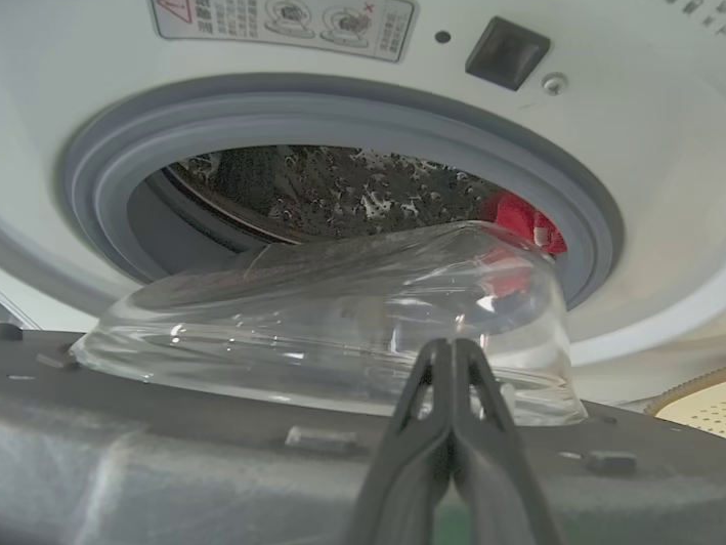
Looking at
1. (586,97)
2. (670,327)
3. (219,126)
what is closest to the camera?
(586,97)

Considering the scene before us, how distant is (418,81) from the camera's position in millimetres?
190

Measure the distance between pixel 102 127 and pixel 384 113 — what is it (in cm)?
13.6

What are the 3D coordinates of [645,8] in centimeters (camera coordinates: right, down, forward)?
(7.4, -6.9, 13.2)

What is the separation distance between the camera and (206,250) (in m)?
0.407

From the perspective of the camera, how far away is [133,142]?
257 millimetres

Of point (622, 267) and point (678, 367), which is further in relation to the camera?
point (678, 367)

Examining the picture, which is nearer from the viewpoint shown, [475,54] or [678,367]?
[475,54]

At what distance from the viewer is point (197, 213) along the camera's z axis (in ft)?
1.317

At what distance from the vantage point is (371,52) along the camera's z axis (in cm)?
18.6

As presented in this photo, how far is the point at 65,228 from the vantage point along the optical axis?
0.336m

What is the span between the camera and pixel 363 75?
0.196 metres

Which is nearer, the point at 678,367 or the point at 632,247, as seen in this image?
the point at 632,247

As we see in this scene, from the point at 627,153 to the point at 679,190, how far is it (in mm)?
32

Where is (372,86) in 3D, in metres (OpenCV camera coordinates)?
(0.004, -0.068, 0.199)

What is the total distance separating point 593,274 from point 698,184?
8.5cm

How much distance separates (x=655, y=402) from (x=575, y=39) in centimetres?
34.9

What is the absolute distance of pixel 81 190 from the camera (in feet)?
0.965

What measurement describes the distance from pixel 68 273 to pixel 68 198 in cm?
9.6

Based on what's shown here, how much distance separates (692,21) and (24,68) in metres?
0.242

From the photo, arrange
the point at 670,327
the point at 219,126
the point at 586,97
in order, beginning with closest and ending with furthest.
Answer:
the point at 586,97 < the point at 219,126 < the point at 670,327

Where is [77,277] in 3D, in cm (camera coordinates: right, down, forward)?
(-20.1, 0.5, 38.5)

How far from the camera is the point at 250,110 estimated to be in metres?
0.219
